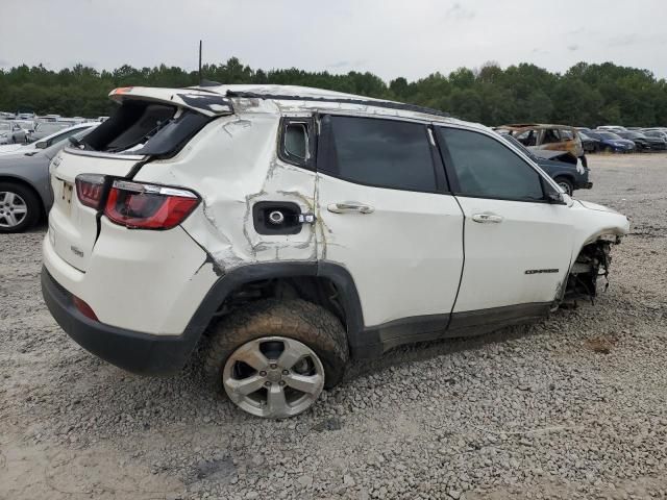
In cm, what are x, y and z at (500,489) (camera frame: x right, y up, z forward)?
(77, -110, 242)

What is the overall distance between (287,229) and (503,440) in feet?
5.17

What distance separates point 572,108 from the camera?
222ft

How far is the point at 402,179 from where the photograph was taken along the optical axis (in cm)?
300

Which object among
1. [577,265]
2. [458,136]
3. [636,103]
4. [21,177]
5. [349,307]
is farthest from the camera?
[636,103]

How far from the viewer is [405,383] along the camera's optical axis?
3.28 meters

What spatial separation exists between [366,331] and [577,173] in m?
10.8

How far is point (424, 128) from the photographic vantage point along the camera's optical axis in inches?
126

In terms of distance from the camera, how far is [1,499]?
226 cm

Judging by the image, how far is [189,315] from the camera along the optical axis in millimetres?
2457

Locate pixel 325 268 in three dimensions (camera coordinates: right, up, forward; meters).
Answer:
(-0.04, -0.09, 2.67)

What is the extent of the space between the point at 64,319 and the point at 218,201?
1.03 m

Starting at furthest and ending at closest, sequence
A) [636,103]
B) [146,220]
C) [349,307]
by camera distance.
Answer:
[636,103], [349,307], [146,220]

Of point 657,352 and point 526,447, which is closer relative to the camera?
point 526,447

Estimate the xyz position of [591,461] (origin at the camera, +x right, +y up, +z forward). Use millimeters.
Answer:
(1273, -1046, 2598)

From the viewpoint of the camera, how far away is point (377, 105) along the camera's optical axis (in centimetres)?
312

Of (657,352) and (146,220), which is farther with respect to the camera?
(657,352)

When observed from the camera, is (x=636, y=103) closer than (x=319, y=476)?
No

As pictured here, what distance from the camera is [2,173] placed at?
6543mm

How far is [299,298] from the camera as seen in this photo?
290cm

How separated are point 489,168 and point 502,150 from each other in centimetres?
21

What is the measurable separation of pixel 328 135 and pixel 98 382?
2.01m

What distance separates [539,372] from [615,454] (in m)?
0.84
